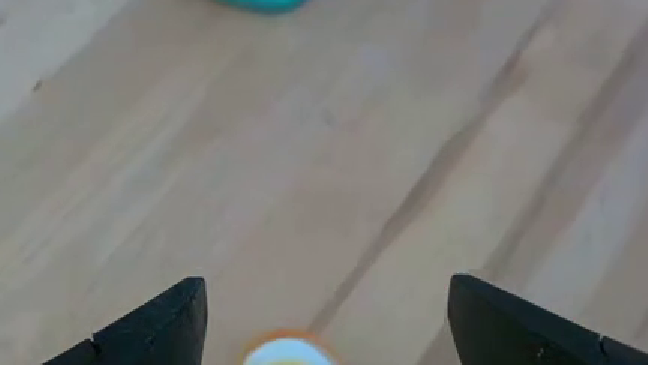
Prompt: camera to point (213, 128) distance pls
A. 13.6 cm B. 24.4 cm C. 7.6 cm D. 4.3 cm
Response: B

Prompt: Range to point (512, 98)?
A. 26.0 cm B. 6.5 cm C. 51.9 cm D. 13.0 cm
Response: A

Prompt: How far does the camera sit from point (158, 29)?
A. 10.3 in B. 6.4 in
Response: A

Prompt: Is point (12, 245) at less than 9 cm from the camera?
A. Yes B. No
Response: B

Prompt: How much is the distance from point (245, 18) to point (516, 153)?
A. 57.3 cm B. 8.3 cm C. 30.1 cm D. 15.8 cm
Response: D

